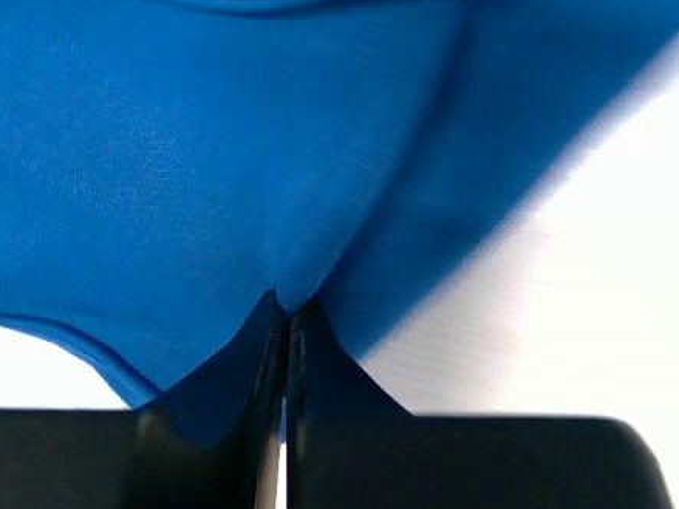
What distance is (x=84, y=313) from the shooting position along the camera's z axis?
179 millimetres

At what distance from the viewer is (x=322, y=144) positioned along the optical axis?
145 millimetres

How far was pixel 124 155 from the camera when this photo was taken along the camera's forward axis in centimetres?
15.8

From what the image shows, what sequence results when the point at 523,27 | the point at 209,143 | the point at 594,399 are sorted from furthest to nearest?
the point at 594,399 → the point at 209,143 → the point at 523,27

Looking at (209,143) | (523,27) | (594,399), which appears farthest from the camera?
(594,399)

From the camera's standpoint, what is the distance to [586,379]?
0.175 meters

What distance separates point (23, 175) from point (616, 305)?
0.166m

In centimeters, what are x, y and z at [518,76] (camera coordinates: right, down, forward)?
(4.0, -4.0, 13.7)

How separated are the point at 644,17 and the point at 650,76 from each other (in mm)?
14

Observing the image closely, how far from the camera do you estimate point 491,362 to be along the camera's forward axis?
0.180 m

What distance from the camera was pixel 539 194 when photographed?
15.3cm

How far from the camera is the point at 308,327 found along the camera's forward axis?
0.382 ft

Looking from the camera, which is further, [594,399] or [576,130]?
[594,399]

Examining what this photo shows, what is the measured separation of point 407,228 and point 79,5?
9.9cm

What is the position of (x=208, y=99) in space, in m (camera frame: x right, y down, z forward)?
(-0.033, -0.038, 0.148)

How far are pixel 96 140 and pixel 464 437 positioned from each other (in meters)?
0.149

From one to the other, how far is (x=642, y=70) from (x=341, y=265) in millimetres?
82

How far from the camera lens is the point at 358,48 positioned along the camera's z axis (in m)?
0.136

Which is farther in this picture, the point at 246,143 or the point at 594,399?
the point at 594,399

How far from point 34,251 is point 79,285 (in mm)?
16

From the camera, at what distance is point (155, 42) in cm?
14.6

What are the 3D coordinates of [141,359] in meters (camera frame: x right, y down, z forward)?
(-0.060, 0.032, 0.182)
